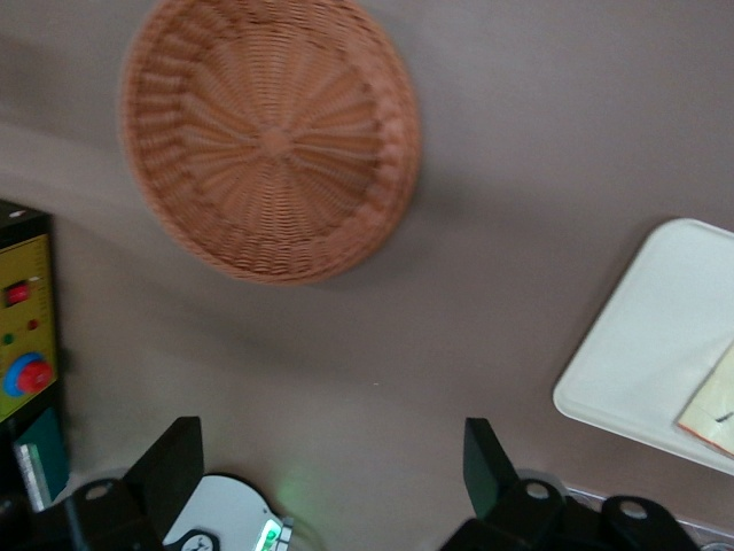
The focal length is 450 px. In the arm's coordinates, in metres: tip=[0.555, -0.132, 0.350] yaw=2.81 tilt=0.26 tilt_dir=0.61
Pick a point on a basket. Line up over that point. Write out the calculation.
Basket: pixel (271, 132)
Going straight down, the gripper lands at: (405, 213)
Gap right in the picture ~ -0.139 m
Gap up in the picture ~ 0.085 m
Picture right, in the arm's axes = (cos(yaw), sin(yaw)) = (cos(2.81), sin(2.81)) = (-0.946, 0.326)
Picture up, in the arm's axes = (-sin(yaw), cos(yaw)) = (-0.326, -0.946)
Move = gap right * picture right + gap up * picture up = -0.139 * (-0.946, 0.326) + 0.085 * (-0.326, -0.946) = (0.104, -0.126) m
Target = tip + move = (0.555, -0.132) + (0.104, -0.126) = (0.659, -0.258) m
Length of the move = sqrt(0.104**2 + (-0.126)**2) = 0.163 m
Lined up to begin with (within 0.02 m)? 0.163 >= 0.02, so no
